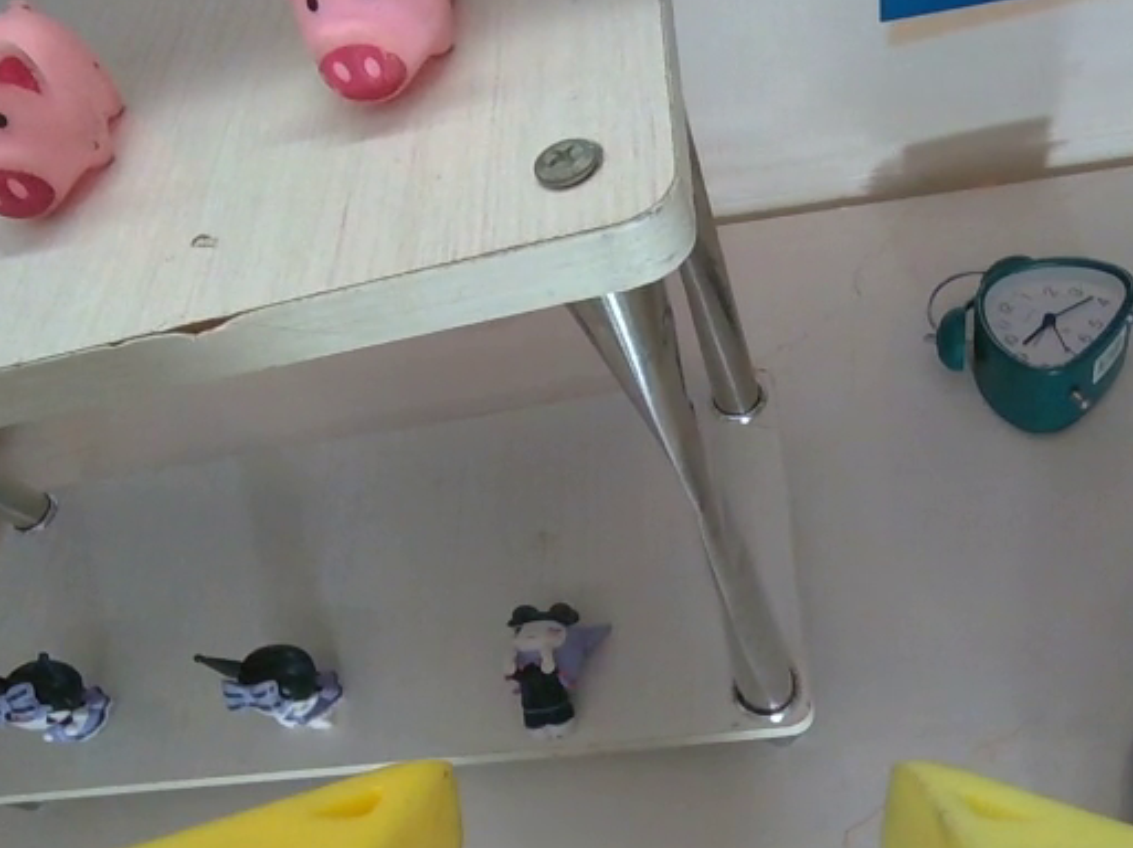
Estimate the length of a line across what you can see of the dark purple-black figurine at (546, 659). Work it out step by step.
Real size ≈ 5.4 cm
Opposite edges: (524, 717), (567, 606)
Size in the image = sqrt((567 - 524)^2 + (717 - 606)^2) = 119 px
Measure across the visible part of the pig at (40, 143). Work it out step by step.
Real size ≈ 4.4 cm
Opposite edges: (40, 14), (40, 215)
Size in the image = 215 - 14 = 201 px
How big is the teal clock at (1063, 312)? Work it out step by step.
Real size ≈ 9.6 cm
Opposite edges: (985, 398), (1109, 263)
Size in the image = sqrt((1109 - 985)^2 + (398 - 263)^2) = 183 px
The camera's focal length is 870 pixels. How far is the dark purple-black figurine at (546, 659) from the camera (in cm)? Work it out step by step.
Distance from the camera = focal length * real size / size in the image = 870 * 5.4 / 119 = 39.5 cm
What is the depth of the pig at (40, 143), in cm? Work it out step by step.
Distance from the camera = focal length * real size / size in the image = 870 * 4.4 / 201 = 19.0 cm
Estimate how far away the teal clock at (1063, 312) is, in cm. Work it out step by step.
Distance from the camera = focal length * real size / size in the image = 870 * 9.6 / 183 = 45.6 cm
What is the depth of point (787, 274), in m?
0.59
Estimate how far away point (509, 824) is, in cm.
45.4
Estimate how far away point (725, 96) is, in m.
0.55
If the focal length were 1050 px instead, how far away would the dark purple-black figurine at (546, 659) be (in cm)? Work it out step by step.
Distance from the camera = focal length * real size / size in the image = 1050 * 5.4 / 119 = 47.6 cm
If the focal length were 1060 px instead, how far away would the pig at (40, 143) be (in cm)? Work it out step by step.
Distance from the camera = focal length * real size / size in the image = 1060 * 4.4 / 201 = 23.2 cm
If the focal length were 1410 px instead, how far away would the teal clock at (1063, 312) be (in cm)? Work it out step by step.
Distance from the camera = focal length * real size / size in the image = 1410 * 9.6 / 183 = 74.0 cm
